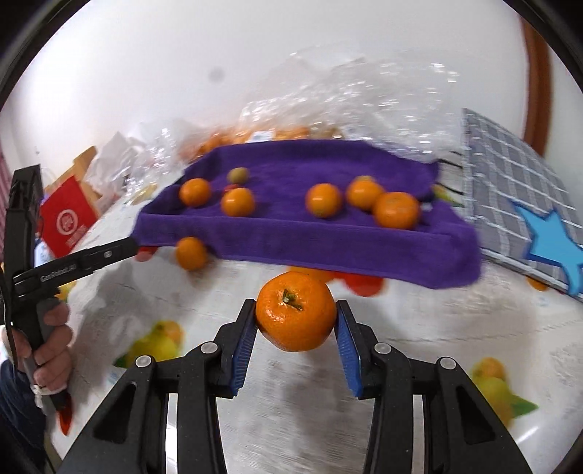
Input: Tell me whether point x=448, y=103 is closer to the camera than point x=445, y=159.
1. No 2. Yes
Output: 2
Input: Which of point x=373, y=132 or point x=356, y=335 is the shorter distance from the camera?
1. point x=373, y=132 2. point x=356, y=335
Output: 2
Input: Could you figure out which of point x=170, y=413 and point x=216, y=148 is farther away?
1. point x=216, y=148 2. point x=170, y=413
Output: 1
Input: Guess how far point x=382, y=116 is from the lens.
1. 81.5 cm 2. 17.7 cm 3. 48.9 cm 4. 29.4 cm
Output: 4
